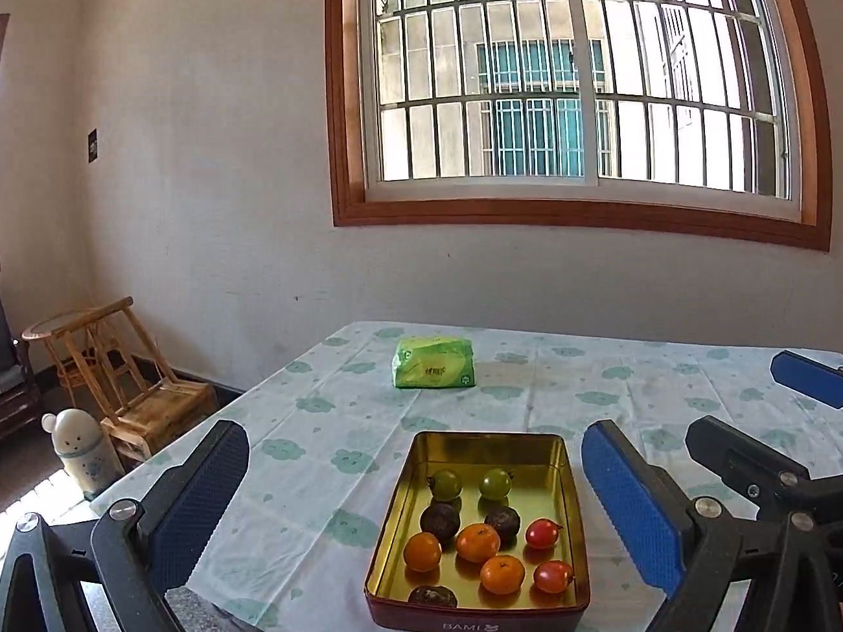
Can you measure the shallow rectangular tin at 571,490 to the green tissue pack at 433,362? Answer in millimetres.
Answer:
The estimated distance from the green tissue pack at 433,362 to the shallow rectangular tin at 571,490 is 341 mm.
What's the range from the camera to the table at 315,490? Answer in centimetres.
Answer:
The table at 315,490 sits 42.7 cm from the camera.
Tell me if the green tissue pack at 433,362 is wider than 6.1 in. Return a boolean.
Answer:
False
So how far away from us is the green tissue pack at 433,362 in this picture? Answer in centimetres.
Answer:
The green tissue pack at 433,362 sits 65.3 cm from the camera.
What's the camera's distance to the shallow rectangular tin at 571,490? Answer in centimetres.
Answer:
The camera sees the shallow rectangular tin at 571,490 at a depth of 35.1 cm.
